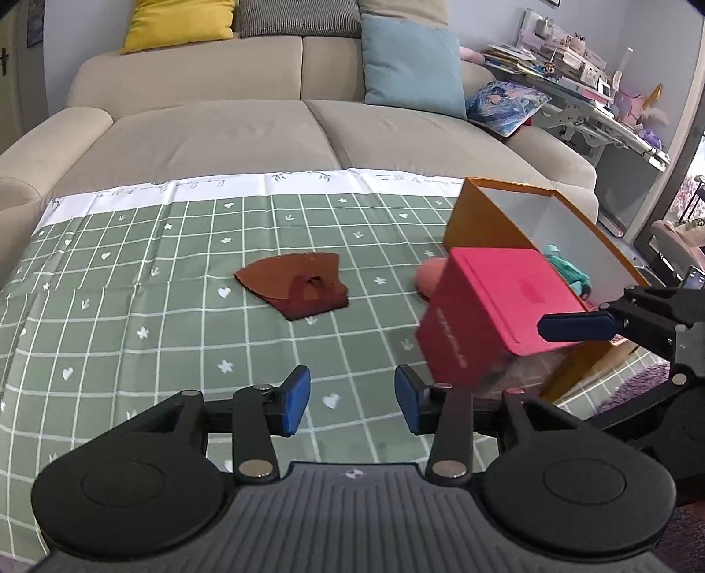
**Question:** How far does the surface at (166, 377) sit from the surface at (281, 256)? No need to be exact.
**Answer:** 20 centimeters.

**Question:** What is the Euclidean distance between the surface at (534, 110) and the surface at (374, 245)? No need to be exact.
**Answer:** 109 centimeters.

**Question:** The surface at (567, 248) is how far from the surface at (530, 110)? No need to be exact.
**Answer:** 90 centimeters.

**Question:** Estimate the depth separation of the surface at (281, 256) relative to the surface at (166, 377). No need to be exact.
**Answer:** 13 centimeters.

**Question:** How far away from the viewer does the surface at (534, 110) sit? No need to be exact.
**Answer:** 100 centimeters.

